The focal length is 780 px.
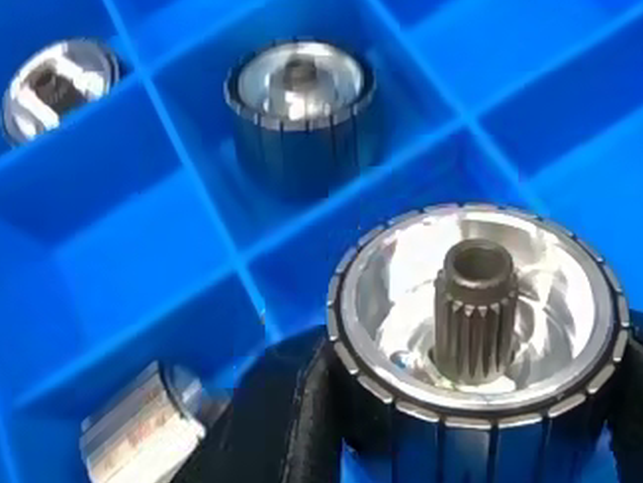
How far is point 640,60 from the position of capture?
0.155 metres

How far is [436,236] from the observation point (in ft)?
0.340

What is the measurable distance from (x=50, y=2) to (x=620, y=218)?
0.147 meters

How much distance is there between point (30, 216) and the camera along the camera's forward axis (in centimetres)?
18.3

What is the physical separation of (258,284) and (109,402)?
0.034 meters

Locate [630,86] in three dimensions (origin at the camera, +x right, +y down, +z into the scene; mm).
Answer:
(65, -33, 160)

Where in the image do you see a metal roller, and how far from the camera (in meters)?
(475, 359), 0.091 meters

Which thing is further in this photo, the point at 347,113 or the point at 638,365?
the point at 347,113

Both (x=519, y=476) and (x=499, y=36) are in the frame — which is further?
(x=499, y=36)

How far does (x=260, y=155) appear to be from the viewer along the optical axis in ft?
0.562

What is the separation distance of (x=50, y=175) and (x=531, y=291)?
12.0 centimetres

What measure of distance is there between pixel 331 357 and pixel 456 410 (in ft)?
0.055

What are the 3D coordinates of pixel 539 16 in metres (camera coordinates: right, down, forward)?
(0.053, -0.055, 0.188)

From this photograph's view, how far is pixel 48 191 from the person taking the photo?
18.1 cm

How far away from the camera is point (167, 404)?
138 millimetres

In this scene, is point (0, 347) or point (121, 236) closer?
point (0, 347)

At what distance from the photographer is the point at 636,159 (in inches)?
6.47

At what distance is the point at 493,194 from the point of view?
0.500ft
